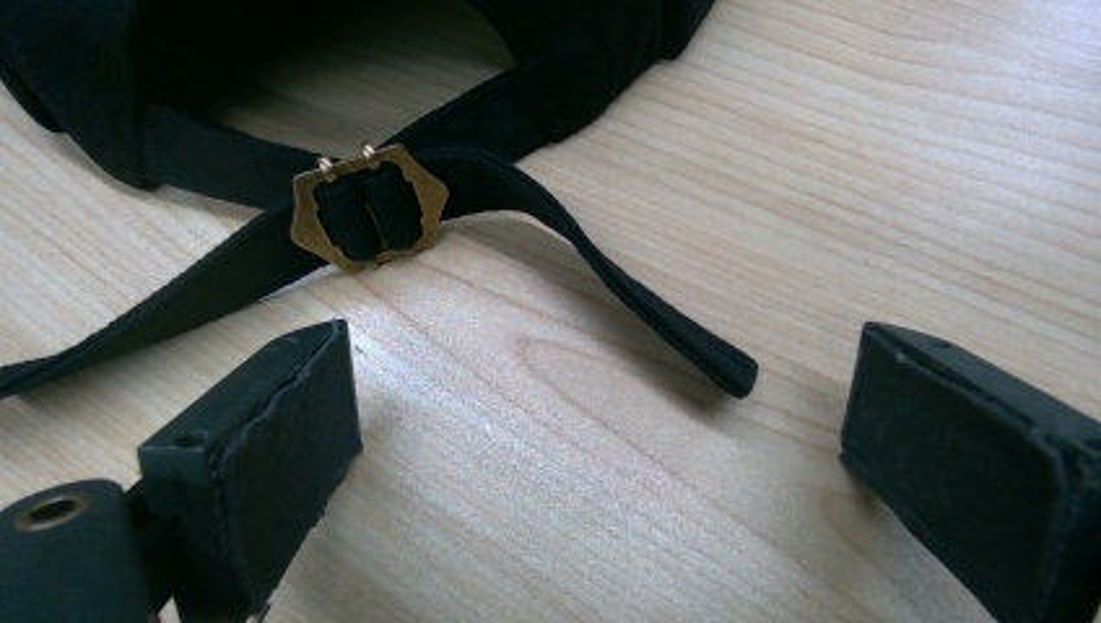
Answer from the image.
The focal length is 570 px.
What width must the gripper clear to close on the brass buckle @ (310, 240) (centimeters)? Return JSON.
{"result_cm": 2.9}

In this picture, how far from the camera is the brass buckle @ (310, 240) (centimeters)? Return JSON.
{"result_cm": 10.5}

